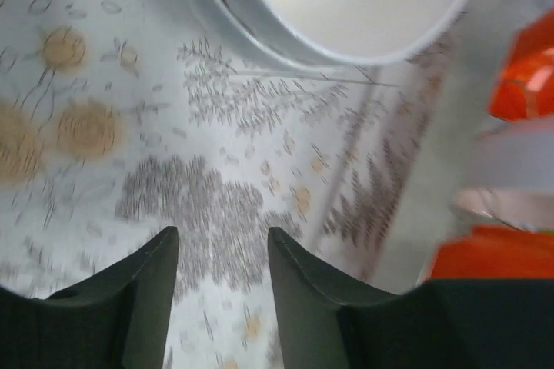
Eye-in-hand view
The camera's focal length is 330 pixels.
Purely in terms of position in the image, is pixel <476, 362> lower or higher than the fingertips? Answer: lower
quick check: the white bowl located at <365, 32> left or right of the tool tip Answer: right
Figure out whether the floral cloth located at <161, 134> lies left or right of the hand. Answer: left
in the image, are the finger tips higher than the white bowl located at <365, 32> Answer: no
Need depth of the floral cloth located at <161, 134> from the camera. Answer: 18.1 cm
